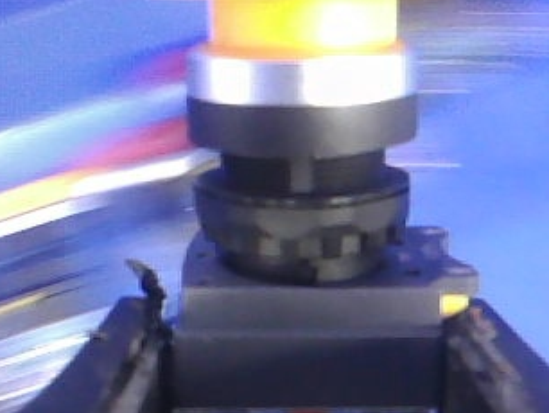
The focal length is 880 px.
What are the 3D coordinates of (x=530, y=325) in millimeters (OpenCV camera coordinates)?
(99, 46, 343)

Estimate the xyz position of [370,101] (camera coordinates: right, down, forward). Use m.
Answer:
(0.011, -0.012, 0.097)

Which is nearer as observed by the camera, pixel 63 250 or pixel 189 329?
pixel 189 329

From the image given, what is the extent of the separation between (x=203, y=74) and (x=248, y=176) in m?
0.01

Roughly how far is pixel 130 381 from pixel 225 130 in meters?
0.03

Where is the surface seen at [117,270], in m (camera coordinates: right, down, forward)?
(-0.055, 0.022, 0.315)

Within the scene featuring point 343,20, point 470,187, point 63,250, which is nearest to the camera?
point 343,20

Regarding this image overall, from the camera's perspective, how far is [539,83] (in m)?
0.32

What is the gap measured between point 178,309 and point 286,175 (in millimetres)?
20

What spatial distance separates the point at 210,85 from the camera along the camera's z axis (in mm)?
98

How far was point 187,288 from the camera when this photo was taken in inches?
4.03

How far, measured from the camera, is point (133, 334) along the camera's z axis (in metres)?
0.10

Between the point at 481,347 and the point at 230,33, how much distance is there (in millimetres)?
44

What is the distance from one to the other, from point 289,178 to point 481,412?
0.03 m

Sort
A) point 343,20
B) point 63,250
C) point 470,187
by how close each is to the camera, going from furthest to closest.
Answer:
point 470,187 > point 63,250 > point 343,20

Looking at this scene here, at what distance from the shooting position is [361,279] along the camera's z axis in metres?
0.10

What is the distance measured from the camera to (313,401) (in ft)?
0.34

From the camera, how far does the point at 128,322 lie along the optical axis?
4.10 inches

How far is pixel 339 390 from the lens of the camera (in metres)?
0.10

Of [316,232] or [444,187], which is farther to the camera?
[444,187]

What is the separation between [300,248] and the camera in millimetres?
103

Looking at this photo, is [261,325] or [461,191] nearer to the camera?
[261,325]

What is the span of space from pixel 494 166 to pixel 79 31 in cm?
17.0
